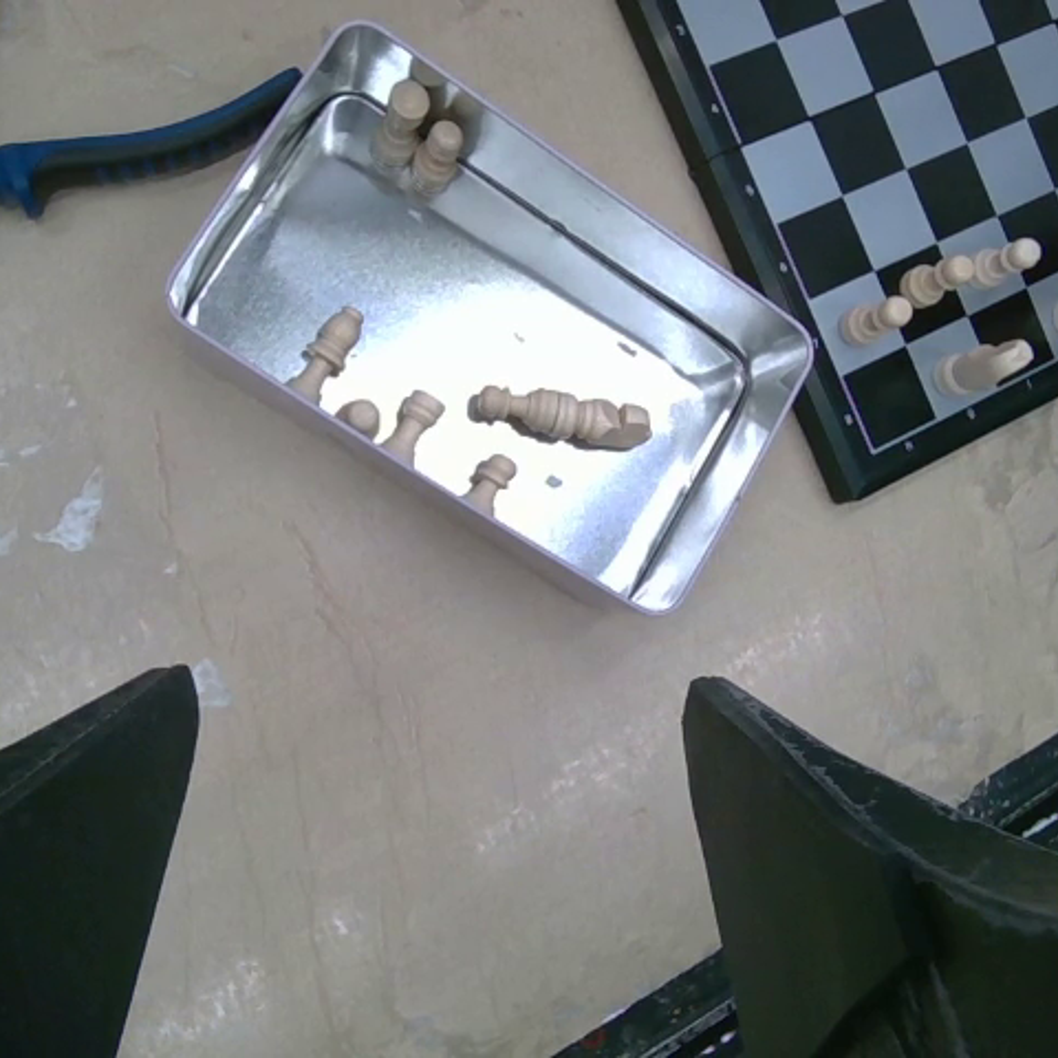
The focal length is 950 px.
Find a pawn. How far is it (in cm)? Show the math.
Location: (340, 331)
Opposite edges: (303, 393), (355, 309)
Size in pixels = sqrt((355 - 303)^2 + (393 - 309)^2) = 99 px
Actual size: about 3.4 cm
Depth = focal length * actual size / size in pixels = 950 * 3.4 / 99 = 32.6 cm
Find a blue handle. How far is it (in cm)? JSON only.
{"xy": [29, 170], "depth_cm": 30.0}
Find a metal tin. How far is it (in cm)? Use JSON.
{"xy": [523, 287], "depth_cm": 35.3}
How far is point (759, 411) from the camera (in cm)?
34.0
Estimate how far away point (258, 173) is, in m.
0.318
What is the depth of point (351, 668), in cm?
33.8
